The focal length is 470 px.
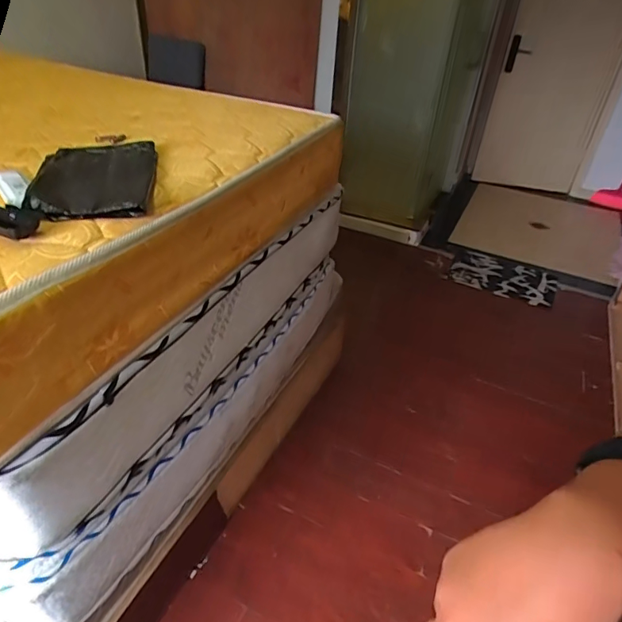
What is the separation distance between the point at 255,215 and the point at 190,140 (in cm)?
22.4

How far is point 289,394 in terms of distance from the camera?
5.601 feet

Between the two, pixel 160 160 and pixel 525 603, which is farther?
pixel 160 160

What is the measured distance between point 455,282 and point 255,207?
199.1 cm

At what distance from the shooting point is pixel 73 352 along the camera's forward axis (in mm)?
641

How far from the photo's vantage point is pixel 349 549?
1370 mm

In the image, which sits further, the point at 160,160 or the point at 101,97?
the point at 101,97

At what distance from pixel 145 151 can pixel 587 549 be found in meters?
0.921

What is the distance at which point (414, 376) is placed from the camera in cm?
206.5

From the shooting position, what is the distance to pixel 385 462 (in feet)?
5.264

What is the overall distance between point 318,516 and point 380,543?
199 mm

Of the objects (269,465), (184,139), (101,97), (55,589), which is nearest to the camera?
(55,589)

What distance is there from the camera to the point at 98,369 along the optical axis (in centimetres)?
67.9

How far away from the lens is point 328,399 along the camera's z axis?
182.8 centimetres

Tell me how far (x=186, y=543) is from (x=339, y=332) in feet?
3.223

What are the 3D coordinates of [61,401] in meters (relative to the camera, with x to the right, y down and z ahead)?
(-0.336, 0.122, 0.627)

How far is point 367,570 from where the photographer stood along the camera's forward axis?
1.337 meters

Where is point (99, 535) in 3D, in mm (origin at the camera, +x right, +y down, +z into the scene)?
(-351, 374, 773)

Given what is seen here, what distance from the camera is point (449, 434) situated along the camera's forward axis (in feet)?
6.029

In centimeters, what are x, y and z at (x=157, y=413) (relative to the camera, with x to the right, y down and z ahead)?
(-27.1, 18.2, 82.2)

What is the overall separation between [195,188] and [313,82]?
184.9 cm

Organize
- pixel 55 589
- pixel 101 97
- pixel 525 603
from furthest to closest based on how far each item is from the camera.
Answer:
1. pixel 101 97
2. pixel 55 589
3. pixel 525 603

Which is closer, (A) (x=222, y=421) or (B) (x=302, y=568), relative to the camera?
(A) (x=222, y=421)
